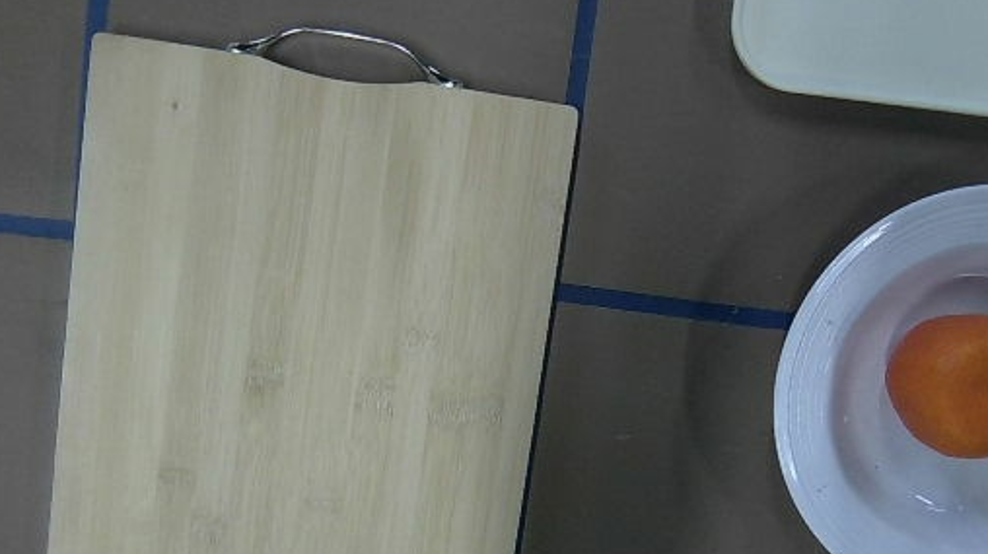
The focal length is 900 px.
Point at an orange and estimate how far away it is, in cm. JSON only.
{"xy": [967, 376], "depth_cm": 42.9}
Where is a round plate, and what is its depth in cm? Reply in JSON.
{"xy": [942, 531], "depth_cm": 49.3}
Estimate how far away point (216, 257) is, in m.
0.458
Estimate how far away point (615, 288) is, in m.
0.482
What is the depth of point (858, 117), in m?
0.476
